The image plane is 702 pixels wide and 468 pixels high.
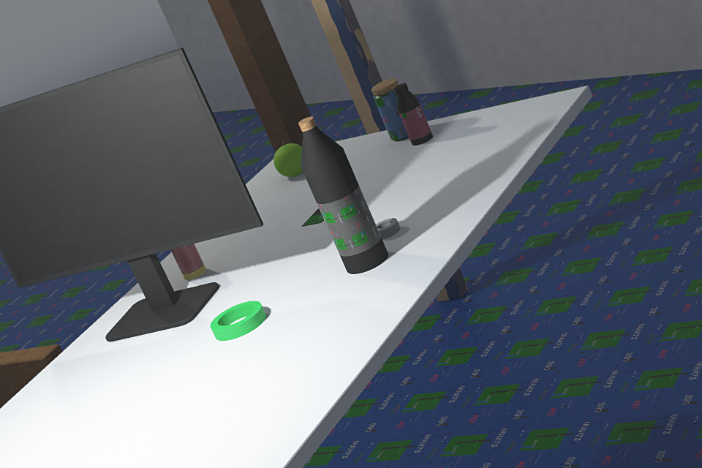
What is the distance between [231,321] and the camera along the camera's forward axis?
291.1cm

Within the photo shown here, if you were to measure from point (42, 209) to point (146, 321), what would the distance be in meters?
0.315

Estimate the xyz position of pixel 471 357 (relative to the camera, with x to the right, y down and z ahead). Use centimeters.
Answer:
(35.6, 36.7, 443.5)

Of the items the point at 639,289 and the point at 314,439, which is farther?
the point at 639,289

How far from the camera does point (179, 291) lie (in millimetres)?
3172

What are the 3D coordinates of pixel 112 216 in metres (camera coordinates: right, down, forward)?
(-0.484, -0.036, 3.037)

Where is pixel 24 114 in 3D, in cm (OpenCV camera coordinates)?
(-65.2, -23.9, 299.1)

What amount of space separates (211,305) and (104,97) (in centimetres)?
47.5

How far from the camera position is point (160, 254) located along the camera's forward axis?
21.514 ft

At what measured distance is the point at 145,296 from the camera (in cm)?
311.7

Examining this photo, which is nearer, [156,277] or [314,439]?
[314,439]

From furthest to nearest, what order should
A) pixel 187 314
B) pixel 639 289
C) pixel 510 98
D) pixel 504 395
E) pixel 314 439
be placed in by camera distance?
pixel 510 98, pixel 639 289, pixel 504 395, pixel 187 314, pixel 314 439

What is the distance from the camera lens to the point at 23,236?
10.288ft

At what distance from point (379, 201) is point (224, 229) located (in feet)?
1.341

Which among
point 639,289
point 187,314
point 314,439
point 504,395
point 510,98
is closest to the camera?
point 314,439

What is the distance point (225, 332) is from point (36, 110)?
0.600 meters

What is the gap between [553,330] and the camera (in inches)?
172.69

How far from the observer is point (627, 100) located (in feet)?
19.592

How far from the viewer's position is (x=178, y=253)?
3.223 m

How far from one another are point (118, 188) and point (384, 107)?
2.579ft

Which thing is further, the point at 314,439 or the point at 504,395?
the point at 504,395

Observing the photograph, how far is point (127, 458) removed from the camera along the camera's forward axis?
253.0 cm

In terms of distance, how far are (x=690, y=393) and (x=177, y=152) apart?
61.76 inches
